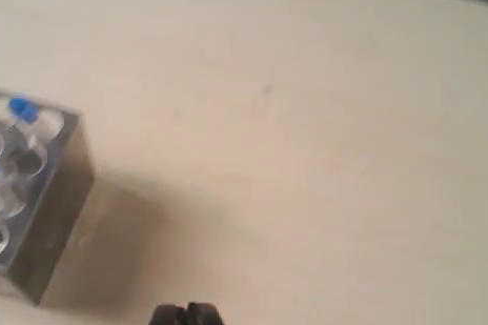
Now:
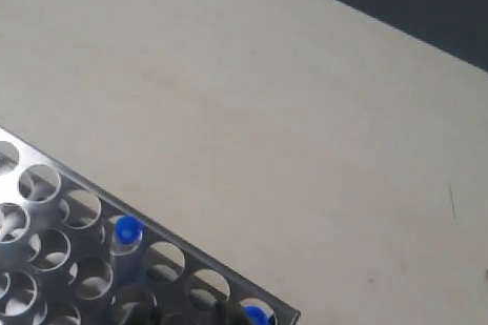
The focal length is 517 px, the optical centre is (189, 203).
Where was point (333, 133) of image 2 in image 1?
[132, 14]
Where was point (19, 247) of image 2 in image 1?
out of view
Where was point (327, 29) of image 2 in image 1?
out of view
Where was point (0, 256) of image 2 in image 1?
out of view
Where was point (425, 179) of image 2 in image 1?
[211, 36]
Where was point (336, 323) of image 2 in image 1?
[153, 156]
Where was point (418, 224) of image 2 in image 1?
[209, 71]
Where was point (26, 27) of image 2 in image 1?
out of view
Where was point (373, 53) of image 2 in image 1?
out of view
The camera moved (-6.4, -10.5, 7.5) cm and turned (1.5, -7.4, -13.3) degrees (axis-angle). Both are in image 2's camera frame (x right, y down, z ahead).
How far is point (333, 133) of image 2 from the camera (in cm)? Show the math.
Same point in image 1: (132, 14)
Lens distortion: small
Without the rotation = (132, 14) rotated by (-1.5, 7.4, 13.3) degrees = (242, 29)
Parallax in y = 29 − 133 = -104 px
Pixels from centre = 29 − 203 = -174 px
Depth = (focal length × move down − pixels from centre × move ahead) ÷ parallax = (517 × (-10.5) − (-174) × 7.5) ÷ (-104) = (-5428.5 − (-1305)) ÷ (-104) = -4123.5 ÷ (-104) = 39.6 cm
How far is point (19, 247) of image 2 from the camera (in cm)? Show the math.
Same point in image 1: out of view, so can't triangulate
Depth by eye ≈ 25.6 cm
